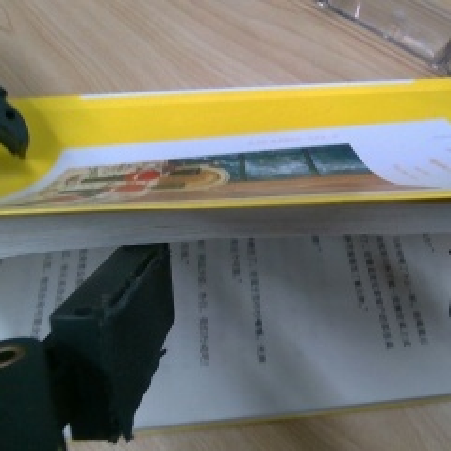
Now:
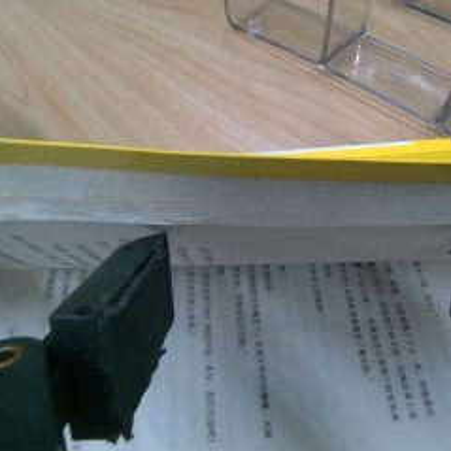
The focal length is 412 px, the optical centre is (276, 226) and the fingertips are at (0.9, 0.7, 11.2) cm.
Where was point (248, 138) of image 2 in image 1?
[244, 75]
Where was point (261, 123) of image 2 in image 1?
[258, 60]
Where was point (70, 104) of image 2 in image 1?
[57, 35]
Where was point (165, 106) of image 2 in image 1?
[158, 40]
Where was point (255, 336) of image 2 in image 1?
[250, 266]
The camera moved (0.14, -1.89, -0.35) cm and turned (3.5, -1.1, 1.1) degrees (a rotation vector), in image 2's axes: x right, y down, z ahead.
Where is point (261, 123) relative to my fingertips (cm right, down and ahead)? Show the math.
Match in image 1: (258, 60)
Lens distortion: small
Without the rotation = (258, 60) rotated by (-3.5, 1.1, -1.1) degrees = (263, 89)
Parallax in y = 89 − 123 = -34 px
Pixels from centre = 89 − 226 = -137 px
Depth = (focal length × move down − pixels from centre × move ahead) / parallax = (412 × (-1.89) − (-137) × (-0.35)) / (-34) = (-778.68 − 47.95) / (-34) = -826.63 / (-34) = 24.3 cm
Right of the camera = (x − centre x) × depth / focal length = (261 − 276) × 24.3 / 412 = -0.9 cm
Down from the camera = (y − centre y) × depth / focal length = (123 − 226) × 24.3 / 412 = -6.1 cm
From the fingertips = (right, down, depth) − fingertips = (-0.9, -6.1, 24.3) − (0.9, 0.7, 11.2) = (-1.8, -6.8, 13.1) cm
Between the fingers? no
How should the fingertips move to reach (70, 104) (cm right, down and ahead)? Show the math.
Match in image 1: (57, 35)
Lens distortion: small
Without the rotation = (57, 35) rotated by (-3.5, 1.1, -1.1) degrees = (69, 70)
Parallax in y = 70 − 104 = -34 px
Pixels from centre = 70 − 226 = -156 px
Depth = (focal length × move down − pixels from centre × move ahead) / parallax = (412 × (-1.89) − (-156) × (-0.35)) / (-34) = (-778.68 − 54.6) / (-34) = -833.28 / (-34) = 24.5 cm
Right of the camera ≈ -12.4 cm
Down from the camera ≈ -7.3 cm
From the fingertips = (right, down, depth) − fingertips = (-12.4, -7.3, 24.5) − (0.9, 0.7, 11.2) = (-13.3, -8.0, 13.3) cm
Between the fingers? no
